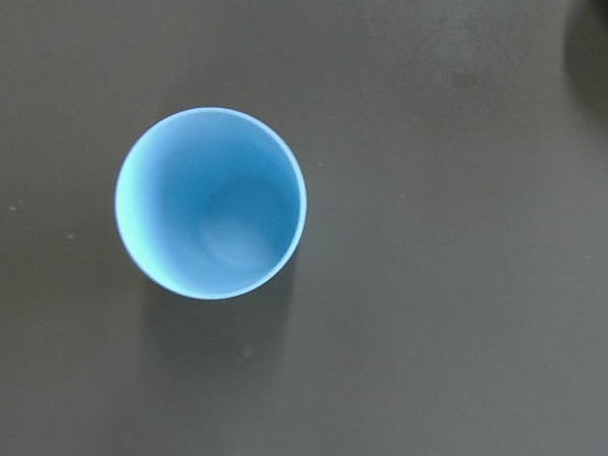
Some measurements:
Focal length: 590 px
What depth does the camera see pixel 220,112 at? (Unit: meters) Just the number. 0.243
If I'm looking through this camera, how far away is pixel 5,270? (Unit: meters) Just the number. 0.334
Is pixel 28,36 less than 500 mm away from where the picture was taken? Yes.
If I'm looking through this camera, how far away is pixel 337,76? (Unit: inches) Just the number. 12.8
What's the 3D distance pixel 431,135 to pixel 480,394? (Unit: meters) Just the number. 0.140
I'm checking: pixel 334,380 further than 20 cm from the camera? Yes.
